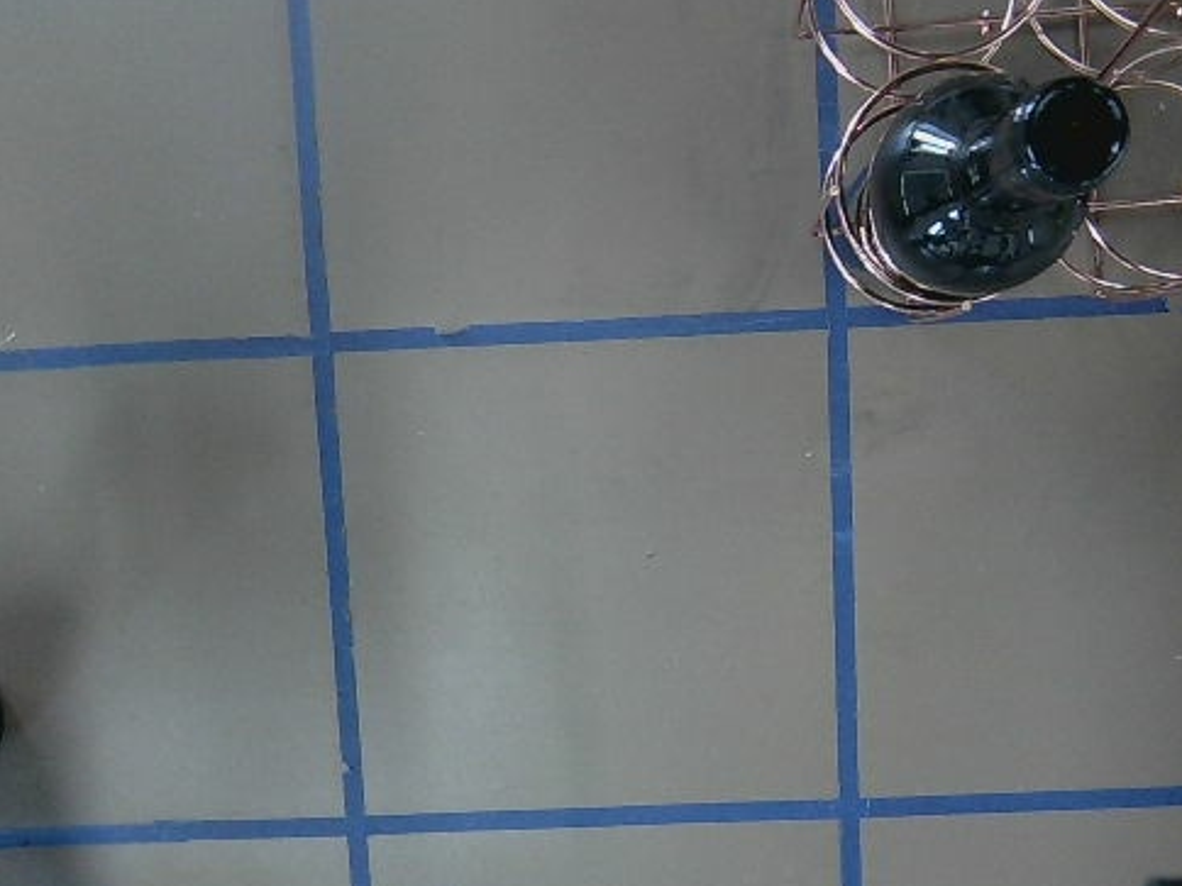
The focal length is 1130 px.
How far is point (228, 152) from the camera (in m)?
0.528
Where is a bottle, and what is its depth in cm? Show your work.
Position in the image: (948, 223)
Endpoints: (897, 116), (1077, 224)
Size in the image = sqrt((1077 - 897)^2 + (224 - 116)^2) = 210 px
Physical size: about 7.0 cm
Distance from the camera = focal length * physical size / size in the image = 1130 * 7.0 / 210 = 37.7 cm
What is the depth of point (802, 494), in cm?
54.1
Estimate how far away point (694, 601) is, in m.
0.547
